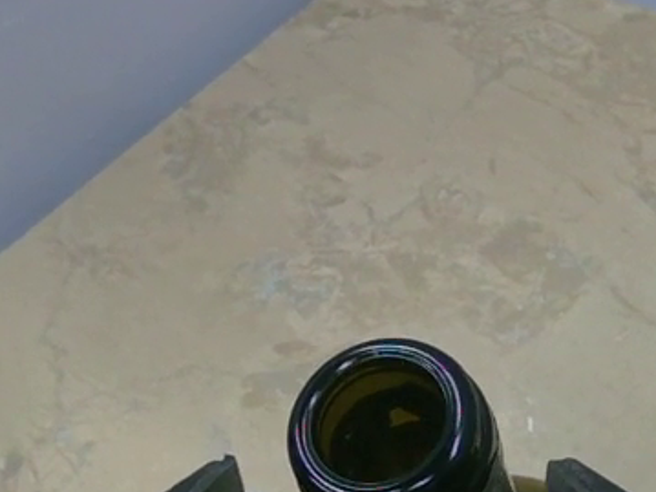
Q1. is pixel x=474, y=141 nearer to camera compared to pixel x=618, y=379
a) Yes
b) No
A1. b

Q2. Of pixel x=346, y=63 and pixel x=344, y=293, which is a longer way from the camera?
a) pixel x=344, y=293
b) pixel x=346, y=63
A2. b

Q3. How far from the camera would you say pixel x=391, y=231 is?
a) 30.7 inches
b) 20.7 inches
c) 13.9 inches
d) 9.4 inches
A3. b

